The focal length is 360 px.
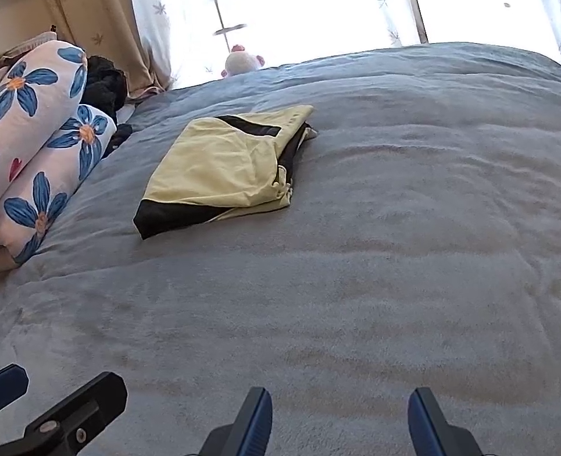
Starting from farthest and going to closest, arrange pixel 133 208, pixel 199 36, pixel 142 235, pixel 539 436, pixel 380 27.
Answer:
pixel 199 36 → pixel 380 27 → pixel 133 208 → pixel 142 235 → pixel 539 436

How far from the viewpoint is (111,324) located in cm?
41.1

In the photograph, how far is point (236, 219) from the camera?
1.686 feet

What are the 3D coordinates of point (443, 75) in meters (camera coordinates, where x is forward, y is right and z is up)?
(0.804, 0.400, 0.423)

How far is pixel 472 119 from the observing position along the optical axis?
1.922ft

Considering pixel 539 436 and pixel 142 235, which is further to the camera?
pixel 142 235

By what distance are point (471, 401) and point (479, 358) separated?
41 millimetres

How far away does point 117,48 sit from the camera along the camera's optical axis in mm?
1304

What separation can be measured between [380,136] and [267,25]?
39.91 inches

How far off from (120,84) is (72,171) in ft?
1.595

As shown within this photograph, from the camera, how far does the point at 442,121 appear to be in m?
0.601

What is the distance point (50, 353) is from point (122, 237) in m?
0.247

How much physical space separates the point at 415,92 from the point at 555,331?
633mm

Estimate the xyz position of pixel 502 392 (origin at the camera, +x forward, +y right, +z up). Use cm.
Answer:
(21.0, 16.9, -12.1)

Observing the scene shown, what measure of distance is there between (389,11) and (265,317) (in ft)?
4.090

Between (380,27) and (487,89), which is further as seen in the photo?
(380,27)

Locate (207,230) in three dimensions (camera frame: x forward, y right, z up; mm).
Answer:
(519, -107, -1)

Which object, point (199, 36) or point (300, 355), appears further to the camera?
point (199, 36)

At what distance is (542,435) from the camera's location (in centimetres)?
17.0

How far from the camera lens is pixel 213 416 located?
0.268 m

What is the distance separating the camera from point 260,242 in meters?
0.454

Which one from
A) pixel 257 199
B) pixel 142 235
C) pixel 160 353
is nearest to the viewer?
pixel 160 353

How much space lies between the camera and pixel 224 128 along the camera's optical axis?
701 mm
